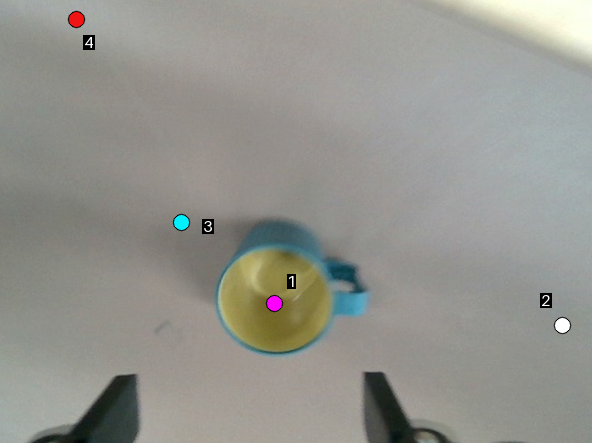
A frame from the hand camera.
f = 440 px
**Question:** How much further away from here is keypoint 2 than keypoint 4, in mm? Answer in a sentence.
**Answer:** Keypoint 2 is more remote from the camera than keypoint 4 by 61 mm.

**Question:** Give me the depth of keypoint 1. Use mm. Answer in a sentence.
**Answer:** From the look of it, keypoint 1 is 385 mm from the camera.

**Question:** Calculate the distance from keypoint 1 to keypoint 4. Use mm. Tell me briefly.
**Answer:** The 3D distance between keypoint 1 and keypoint 4 comes to 289 mm.

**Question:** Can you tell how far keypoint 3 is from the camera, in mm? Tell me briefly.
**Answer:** The distance from the camera to keypoint 3 is 384 mm.

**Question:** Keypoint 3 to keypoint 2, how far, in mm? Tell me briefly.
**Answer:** Going straight from keypoint 3 to keypoint 2 covers 362 mm.

